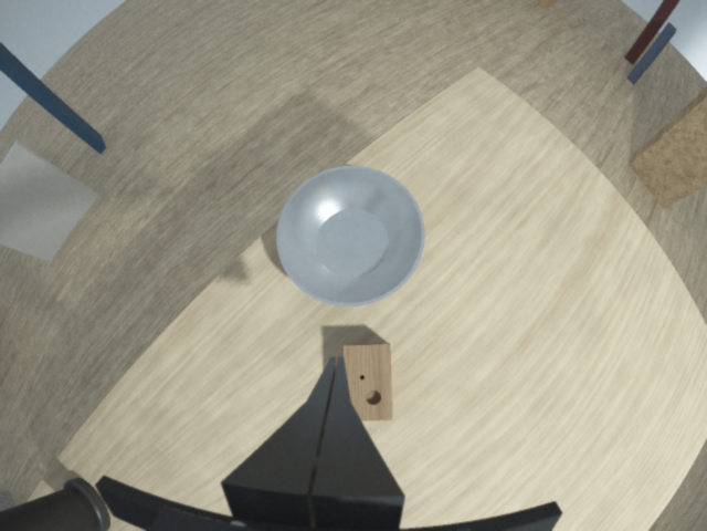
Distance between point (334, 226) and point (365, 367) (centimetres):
13.9
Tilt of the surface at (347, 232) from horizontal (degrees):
0
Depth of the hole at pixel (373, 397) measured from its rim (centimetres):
0.7
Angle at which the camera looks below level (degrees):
76
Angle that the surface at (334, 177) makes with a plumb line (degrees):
29
